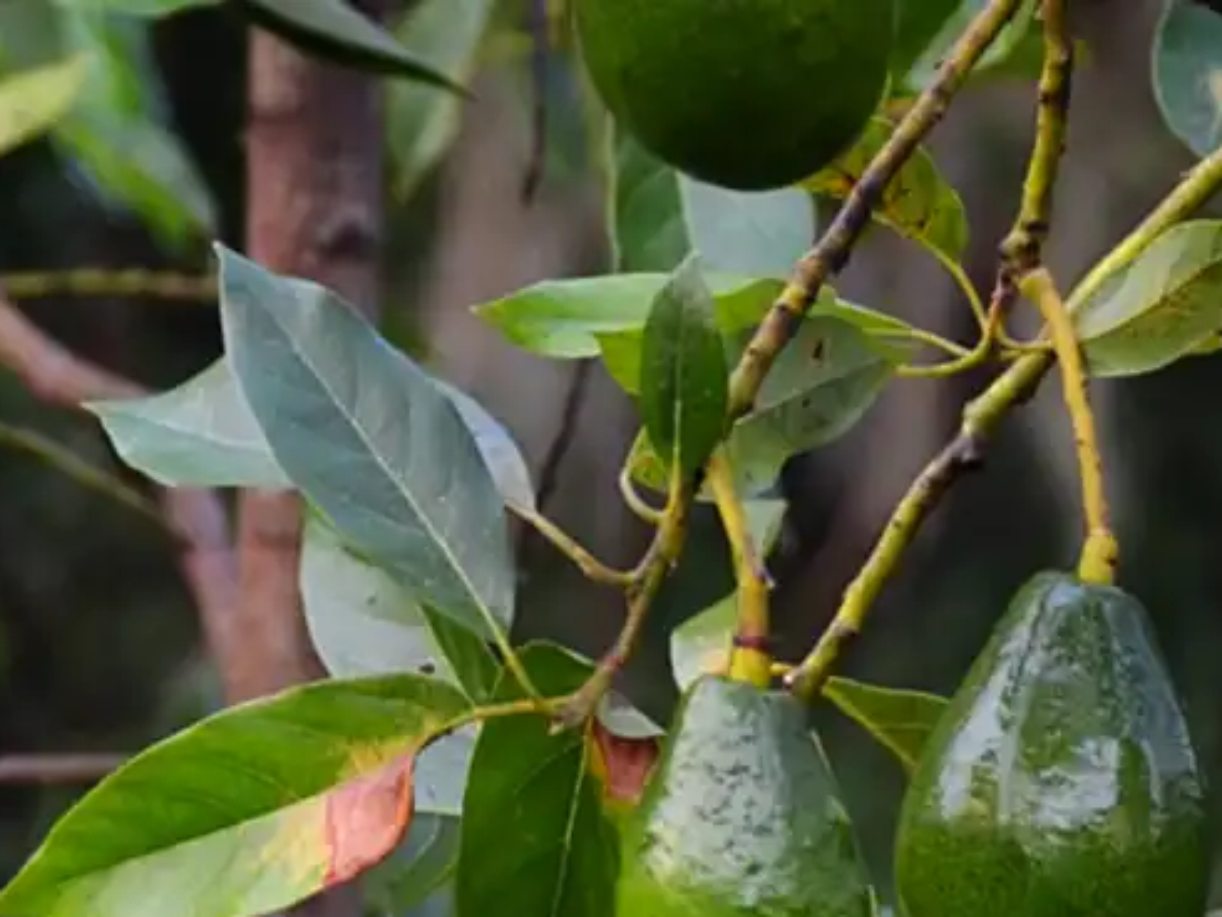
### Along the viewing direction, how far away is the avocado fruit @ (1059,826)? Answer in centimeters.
92.2 centimeters

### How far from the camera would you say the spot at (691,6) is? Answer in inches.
36.2 inches

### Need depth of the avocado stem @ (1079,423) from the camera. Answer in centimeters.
94.4 centimeters

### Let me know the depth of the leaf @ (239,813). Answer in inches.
38.8 inches

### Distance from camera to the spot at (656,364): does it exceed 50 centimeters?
Yes

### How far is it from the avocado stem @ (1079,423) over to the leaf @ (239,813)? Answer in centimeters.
23.1 centimeters

